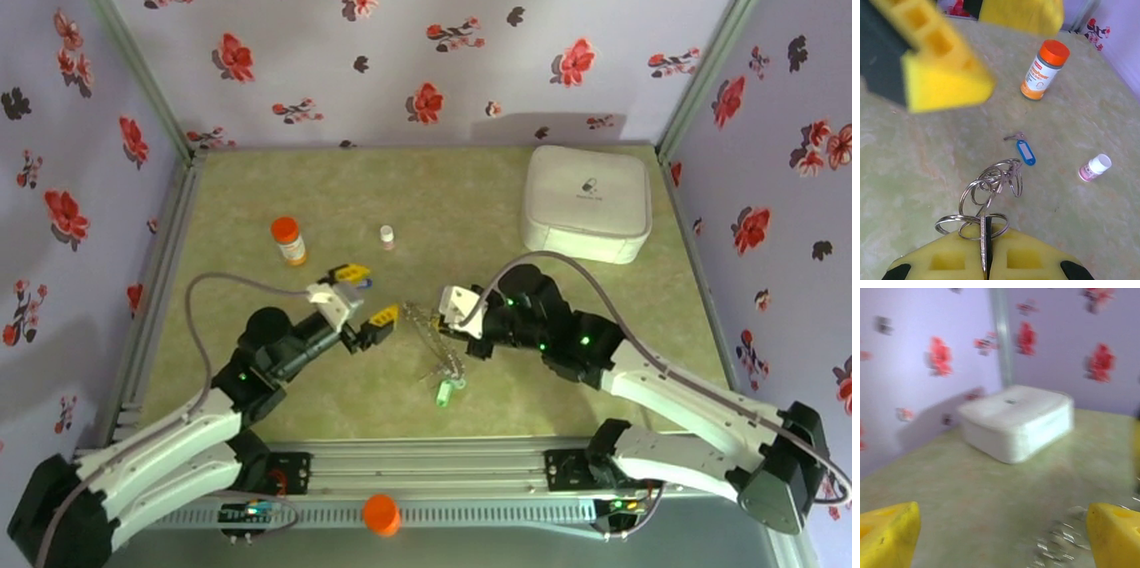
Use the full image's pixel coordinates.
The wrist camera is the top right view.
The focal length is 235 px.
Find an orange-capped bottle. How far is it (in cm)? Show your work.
Pixel: (1045, 70)
Opposite edges: (1029, 98), (1059, 42)
Size in the image = sqrt((1059 - 1029)^2 + (98 - 42)^2) = 64 px
Real size ≈ 11.4 cm
Depth = focal length * real size / size in the image = 235 * 11.4 / 64 = 41.9 cm
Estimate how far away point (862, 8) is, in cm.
8.2
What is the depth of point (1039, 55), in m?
0.417
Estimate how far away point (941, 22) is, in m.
0.093
